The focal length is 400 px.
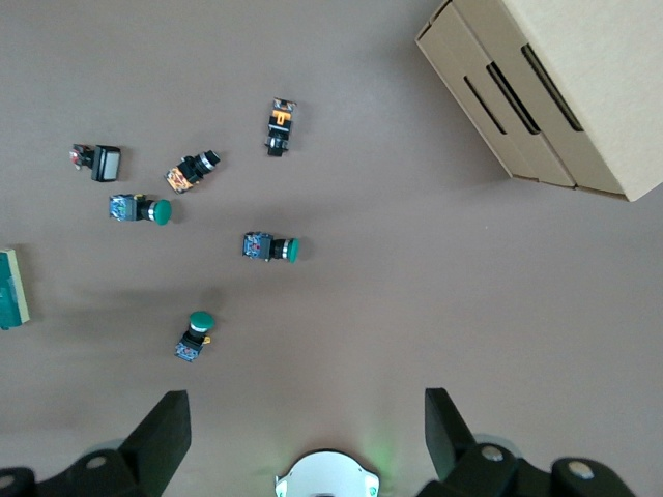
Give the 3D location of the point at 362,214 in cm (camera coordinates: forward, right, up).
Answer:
(60.6, 4.2, 5.3)

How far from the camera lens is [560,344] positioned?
2.175ft

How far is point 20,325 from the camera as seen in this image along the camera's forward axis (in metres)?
0.654

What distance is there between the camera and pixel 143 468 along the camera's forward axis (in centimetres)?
11.4

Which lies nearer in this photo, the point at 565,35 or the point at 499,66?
the point at 565,35

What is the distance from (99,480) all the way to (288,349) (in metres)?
0.582

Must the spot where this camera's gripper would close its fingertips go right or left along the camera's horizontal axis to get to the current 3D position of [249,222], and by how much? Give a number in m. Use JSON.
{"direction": "left", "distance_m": 0.118}

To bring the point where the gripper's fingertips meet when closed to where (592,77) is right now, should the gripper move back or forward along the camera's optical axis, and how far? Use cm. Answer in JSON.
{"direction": "forward", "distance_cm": 15.6}

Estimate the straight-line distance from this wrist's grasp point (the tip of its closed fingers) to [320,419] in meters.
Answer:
0.590

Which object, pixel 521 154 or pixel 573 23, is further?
pixel 521 154

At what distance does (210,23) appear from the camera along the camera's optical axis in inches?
21.07

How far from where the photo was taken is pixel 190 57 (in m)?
0.546

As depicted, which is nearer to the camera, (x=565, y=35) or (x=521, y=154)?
(x=565, y=35)

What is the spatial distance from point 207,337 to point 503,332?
0.485m

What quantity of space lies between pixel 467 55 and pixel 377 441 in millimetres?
627

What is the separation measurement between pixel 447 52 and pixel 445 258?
0.293 meters

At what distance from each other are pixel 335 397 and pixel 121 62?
609 millimetres

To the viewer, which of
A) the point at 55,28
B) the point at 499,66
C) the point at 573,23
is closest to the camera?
the point at 573,23

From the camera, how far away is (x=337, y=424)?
70.6 centimetres

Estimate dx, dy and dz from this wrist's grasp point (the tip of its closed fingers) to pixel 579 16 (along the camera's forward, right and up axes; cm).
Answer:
(14.4, 20.1, 24.2)

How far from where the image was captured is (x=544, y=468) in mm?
729

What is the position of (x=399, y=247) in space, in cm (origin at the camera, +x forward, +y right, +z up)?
(62.0, 10.1, 0.3)

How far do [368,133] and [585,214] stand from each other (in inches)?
13.94

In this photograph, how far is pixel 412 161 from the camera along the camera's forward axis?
0.584 m

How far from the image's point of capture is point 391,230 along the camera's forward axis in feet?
2.008

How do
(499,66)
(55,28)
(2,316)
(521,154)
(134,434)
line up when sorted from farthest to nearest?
(2,316) > (55,28) > (521,154) > (499,66) > (134,434)

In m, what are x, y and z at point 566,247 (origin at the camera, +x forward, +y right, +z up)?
(0.619, 0.361, 0.003)
